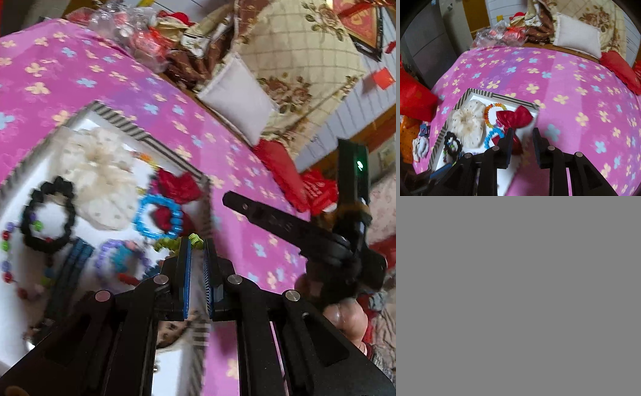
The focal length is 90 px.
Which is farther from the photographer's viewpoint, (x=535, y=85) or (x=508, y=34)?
(x=508, y=34)

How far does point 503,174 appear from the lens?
15.3 centimetres

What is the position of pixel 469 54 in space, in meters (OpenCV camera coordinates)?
(-0.347, -0.352, 0.484)

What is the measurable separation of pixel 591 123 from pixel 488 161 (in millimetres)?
251

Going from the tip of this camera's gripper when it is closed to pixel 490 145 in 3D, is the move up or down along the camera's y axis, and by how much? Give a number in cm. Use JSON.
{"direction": "down", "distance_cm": 5.3}

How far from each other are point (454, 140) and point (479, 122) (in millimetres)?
86

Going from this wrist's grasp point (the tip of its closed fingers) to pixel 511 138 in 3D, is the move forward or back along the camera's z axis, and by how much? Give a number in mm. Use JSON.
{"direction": "back", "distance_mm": 32}

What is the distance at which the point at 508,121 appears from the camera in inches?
7.73

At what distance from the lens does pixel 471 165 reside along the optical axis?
55 mm

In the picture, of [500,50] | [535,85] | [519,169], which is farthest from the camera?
[500,50]

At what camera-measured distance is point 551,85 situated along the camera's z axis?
0.902 feet

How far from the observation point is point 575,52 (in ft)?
1.66

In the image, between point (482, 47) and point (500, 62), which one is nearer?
point (500, 62)

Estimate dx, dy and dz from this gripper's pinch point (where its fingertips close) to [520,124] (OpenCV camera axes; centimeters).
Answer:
(-0.3, 0.3, 6.7)

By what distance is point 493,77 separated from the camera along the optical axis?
32.3cm

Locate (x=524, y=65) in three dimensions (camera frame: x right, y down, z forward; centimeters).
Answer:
(1.2, -16.4, 34.9)

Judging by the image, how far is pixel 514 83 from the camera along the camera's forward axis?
29.4cm

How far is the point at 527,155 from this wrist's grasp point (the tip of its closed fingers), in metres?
0.08

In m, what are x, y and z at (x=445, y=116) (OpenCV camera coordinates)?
(-0.271, 0.037, 0.248)

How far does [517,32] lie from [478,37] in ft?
0.97

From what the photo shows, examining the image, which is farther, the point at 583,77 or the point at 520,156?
the point at 583,77

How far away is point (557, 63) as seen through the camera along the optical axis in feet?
1.14

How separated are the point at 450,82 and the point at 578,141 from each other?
0.55 m

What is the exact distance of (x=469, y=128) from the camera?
18.8cm

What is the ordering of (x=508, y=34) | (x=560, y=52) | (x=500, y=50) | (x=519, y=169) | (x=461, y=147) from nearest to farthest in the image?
(x=519, y=169) < (x=461, y=147) < (x=560, y=52) < (x=500, y=50) < (x=508, y=34)

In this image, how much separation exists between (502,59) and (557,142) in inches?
16.16

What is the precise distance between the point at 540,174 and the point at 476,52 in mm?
703
